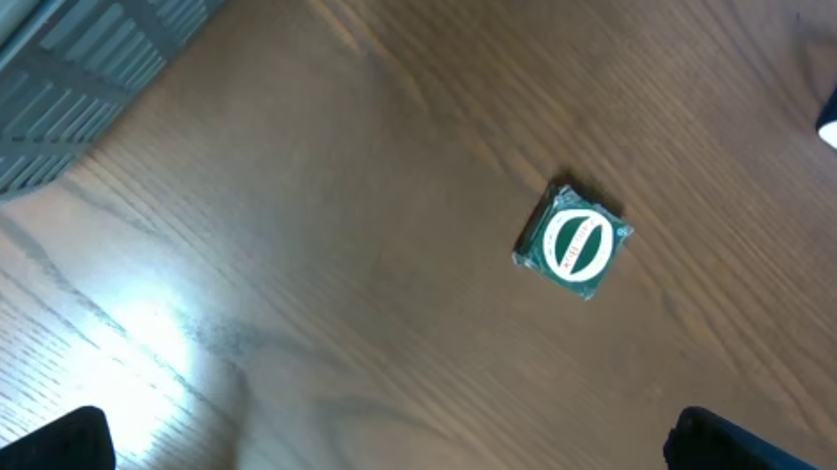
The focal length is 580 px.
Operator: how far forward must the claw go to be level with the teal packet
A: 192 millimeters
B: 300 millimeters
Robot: B: 300 millimeters
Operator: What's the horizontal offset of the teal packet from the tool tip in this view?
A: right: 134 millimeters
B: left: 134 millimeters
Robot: A: right: 134 millimeters
